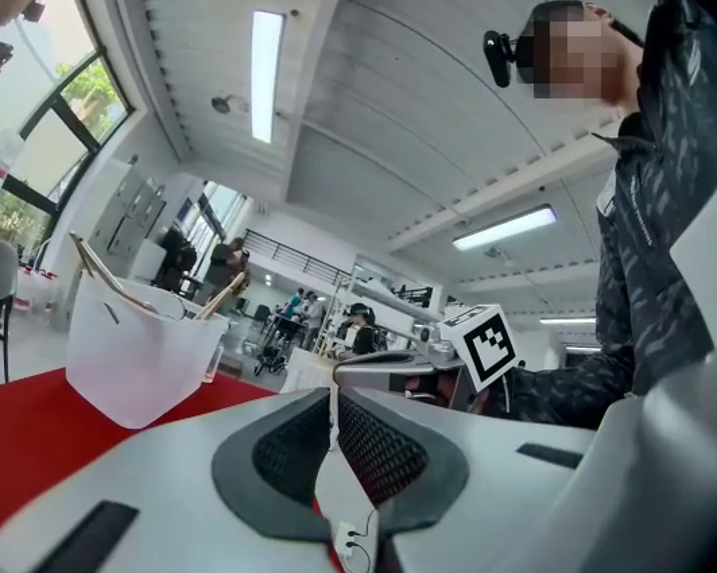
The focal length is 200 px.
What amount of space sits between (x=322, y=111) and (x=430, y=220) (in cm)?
188.4

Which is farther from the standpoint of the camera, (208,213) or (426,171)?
(208,213)

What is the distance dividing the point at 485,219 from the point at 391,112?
1.71 meters

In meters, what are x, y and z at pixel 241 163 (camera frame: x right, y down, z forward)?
(-1.744, -1.899, 2.535)

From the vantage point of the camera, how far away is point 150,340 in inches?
9.81

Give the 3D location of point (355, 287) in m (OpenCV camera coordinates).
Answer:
(-0.050, 0.021, 3.102)

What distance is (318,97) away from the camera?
4.740ft

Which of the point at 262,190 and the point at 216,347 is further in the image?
the point at 262,190

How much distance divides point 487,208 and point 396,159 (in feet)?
3.59

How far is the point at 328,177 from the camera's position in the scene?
2505 mm

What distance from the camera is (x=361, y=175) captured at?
233.8 centimetres

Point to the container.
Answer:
(139, 356)

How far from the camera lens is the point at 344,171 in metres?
2.34

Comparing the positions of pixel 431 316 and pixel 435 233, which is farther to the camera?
pixel 431 316

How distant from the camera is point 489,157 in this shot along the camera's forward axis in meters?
1.57

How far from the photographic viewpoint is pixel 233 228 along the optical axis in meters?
4.45

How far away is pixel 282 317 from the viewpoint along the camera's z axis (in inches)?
158.77

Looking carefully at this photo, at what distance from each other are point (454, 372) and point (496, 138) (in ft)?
6.96
